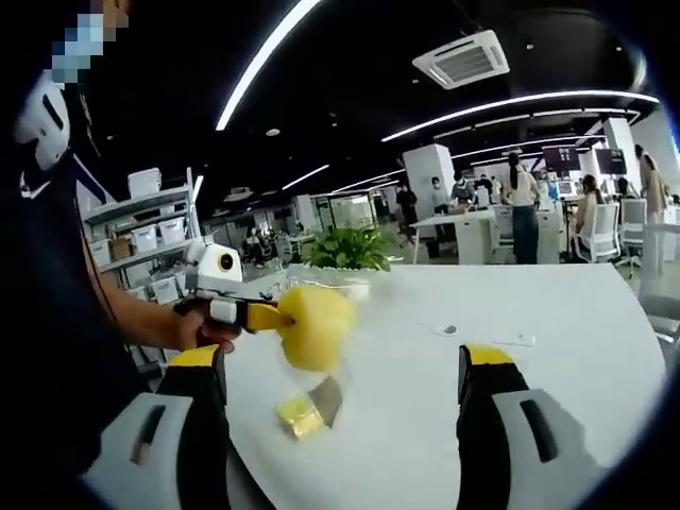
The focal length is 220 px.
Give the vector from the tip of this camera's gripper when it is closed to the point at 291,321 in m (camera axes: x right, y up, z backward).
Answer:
(-0.056, -0.007, -0.063)

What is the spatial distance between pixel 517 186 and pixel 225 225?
5911mm

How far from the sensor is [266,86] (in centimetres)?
200.2

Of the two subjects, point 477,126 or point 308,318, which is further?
point 477,126

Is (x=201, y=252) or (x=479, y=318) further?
(x=479, y=318)

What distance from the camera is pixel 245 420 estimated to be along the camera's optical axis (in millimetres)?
354

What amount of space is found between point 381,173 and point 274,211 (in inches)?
118.35

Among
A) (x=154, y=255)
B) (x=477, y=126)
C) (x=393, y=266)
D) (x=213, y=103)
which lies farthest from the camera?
(x=477, y=126)

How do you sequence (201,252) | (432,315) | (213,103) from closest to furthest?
(201,252), (432,315), (213,103)

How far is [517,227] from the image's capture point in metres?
1.937

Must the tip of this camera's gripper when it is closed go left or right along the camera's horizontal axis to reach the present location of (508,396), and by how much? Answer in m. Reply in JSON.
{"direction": "right", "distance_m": 0.051}

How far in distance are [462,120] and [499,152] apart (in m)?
1.879

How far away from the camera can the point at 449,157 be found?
4773mm

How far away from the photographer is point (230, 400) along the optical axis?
422 mm

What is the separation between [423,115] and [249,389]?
4.161 metres

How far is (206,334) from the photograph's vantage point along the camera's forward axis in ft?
0.809

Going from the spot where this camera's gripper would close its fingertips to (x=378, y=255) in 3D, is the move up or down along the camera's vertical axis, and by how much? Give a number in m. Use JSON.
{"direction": "up", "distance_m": 0.040}

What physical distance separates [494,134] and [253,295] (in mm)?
6042

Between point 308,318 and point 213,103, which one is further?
point 213,103

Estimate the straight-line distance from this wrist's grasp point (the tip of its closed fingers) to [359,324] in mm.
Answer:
632

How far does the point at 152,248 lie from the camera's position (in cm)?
162.2

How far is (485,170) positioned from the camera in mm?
4781

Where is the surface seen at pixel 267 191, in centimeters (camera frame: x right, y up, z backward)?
(-196.5, 158.3, -556.4)

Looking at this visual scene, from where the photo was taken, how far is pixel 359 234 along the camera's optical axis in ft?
2.823

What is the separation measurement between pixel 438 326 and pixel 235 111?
3.031m

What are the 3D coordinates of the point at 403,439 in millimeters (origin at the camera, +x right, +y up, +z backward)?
(103, -313, -265)

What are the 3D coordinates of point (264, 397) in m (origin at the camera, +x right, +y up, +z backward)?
(-0.186, -0.352, -0.432)
